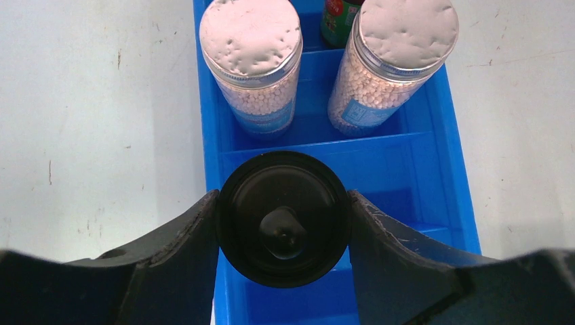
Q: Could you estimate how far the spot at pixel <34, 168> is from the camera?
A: 30.2 cm
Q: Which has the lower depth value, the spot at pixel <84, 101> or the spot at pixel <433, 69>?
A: The spot at pixel <433, 69>
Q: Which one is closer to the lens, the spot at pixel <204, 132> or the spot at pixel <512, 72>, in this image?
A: The spot at pixel <204, 132>
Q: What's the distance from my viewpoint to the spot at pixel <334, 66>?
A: 28.7 cm
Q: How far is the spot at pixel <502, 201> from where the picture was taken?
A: 30.5 cm
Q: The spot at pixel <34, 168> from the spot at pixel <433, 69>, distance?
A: 37.9 cm
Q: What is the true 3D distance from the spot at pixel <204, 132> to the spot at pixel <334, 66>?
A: 14.7 cm
